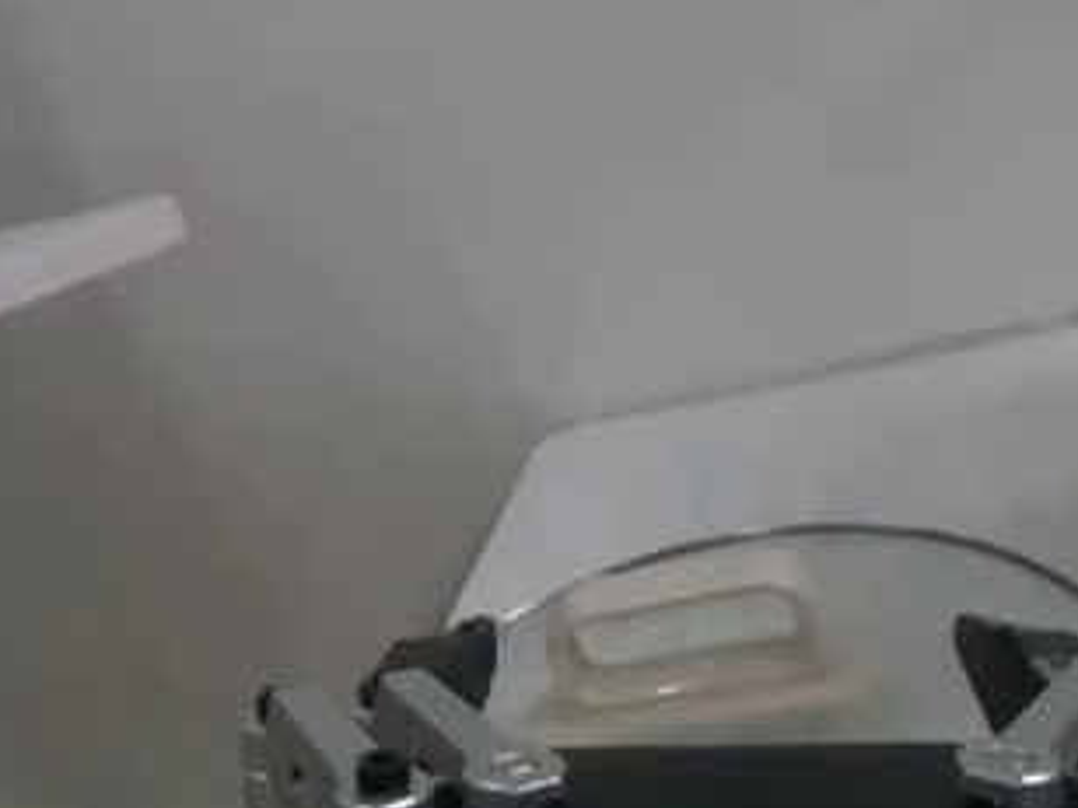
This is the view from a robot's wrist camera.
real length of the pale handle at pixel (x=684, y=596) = 8.6 centimetres.
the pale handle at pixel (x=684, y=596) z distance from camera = 35.8 centimetres.
